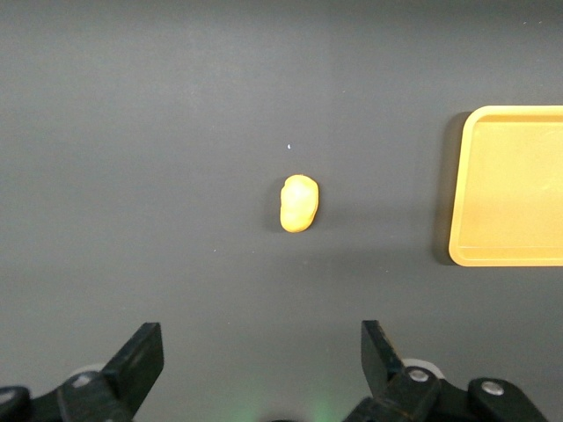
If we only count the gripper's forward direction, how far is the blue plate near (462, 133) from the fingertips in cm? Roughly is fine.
not visible

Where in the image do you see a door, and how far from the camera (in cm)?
not visible

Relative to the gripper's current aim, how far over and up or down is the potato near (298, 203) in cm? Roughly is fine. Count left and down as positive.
[-3, -5]

